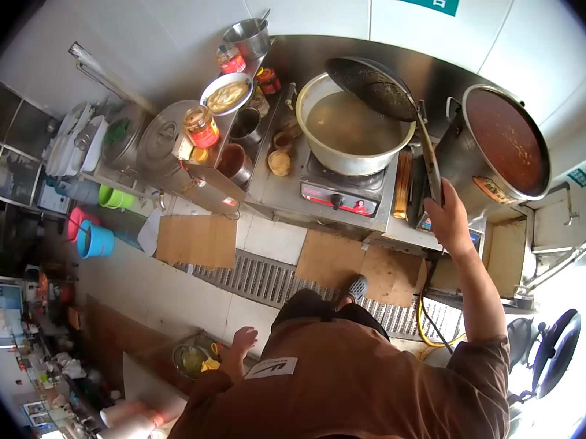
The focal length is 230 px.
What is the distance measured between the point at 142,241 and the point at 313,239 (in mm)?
1456

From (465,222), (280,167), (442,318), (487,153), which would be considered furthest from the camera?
(442,318)

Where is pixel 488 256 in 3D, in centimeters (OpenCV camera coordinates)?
(134.8, 24.2, 111.4)

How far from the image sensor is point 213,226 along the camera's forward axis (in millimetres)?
1517

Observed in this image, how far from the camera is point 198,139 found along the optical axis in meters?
0.508

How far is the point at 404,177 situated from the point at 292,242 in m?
0.799

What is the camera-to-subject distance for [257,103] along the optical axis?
0.780m

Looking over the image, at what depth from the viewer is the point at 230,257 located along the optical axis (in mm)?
1479

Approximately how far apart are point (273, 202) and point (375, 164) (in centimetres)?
43.4

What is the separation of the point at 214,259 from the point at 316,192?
101.9 cm

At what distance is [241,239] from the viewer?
1477 mm

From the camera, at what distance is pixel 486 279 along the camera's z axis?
26.2cm

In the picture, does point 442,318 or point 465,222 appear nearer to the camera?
point 465,222

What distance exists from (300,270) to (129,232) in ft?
5.266

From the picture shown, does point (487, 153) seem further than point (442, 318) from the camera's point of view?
No

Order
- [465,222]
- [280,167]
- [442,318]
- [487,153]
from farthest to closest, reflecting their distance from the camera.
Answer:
[442,318], [280,167], [487,153], [465,222]

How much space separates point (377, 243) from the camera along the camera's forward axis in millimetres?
1217

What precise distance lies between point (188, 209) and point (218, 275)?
1.842 ft

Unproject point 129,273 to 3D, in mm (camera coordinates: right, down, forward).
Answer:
(-1548, 498, 1684)

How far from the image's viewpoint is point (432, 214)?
0.338m

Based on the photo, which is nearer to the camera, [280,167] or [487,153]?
[487,153]

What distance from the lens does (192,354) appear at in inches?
46.13

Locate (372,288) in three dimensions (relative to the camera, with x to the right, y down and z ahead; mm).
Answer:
(478, 412, 1258)
